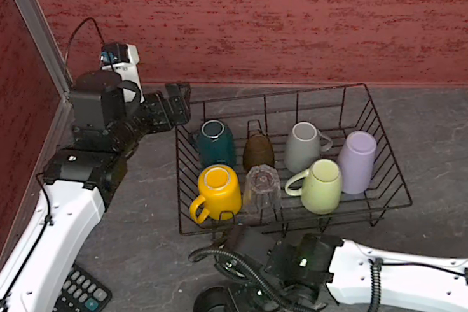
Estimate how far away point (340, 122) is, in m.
1.155
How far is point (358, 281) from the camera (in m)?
0.526
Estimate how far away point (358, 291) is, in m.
0.535
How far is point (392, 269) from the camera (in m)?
0.515
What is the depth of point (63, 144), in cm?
113.5
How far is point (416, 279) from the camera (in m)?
0.497
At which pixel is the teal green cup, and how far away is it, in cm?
(215, 142), 95.1 cm
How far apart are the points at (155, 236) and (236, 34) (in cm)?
51.3
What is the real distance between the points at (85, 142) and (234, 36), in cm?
62.2
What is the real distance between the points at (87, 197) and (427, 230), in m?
0.729
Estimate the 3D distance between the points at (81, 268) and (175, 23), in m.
0.588
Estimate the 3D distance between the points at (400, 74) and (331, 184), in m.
0.503
